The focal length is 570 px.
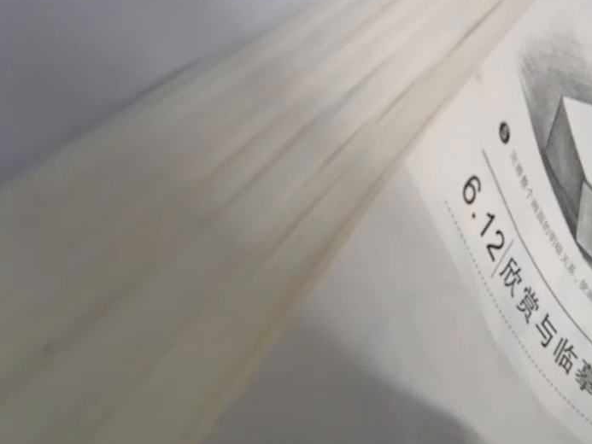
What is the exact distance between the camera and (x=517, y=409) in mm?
106

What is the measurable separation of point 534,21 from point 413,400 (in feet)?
0.282

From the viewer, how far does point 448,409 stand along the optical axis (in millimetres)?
98

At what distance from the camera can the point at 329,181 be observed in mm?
92

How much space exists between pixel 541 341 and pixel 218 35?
0.080 meters

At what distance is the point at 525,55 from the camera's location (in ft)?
0.400

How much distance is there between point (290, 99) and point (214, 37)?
0.040ft

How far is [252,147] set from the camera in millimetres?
88

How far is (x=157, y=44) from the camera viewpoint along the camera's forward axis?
8.7cm

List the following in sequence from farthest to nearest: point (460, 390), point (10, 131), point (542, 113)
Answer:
point (542, 113) → point (460, 390) → point (10, 131)

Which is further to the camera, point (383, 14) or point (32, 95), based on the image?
point (383, 14)

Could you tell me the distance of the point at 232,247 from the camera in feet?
0.275

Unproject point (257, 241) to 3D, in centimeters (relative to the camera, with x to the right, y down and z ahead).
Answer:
(-0.4, 0.3, 8.6)

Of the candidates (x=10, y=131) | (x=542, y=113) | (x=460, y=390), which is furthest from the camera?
(x=542, y=113)

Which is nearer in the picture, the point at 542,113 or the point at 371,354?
the point at 371,354

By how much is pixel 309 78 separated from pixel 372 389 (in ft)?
0.153

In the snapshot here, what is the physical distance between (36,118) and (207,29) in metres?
0.025

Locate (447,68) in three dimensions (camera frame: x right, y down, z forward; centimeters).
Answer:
(2.9, -2.8, 10.8)

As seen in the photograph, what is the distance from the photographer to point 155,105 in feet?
0.277

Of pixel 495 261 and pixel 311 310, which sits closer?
pixel 311 310

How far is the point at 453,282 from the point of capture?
102mm

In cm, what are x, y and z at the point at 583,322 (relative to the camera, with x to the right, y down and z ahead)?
(6.4, 2.1, 11.8)

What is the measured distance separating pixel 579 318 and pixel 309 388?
0.068 metres
